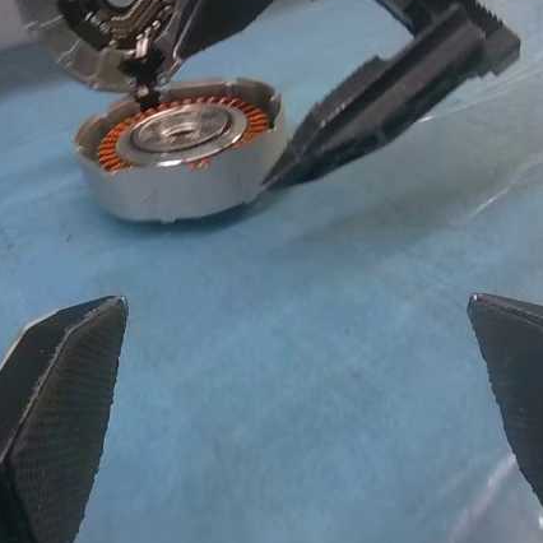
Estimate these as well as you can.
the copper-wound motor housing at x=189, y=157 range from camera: 20 centimeters.
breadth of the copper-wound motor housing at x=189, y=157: 9 centimeters.
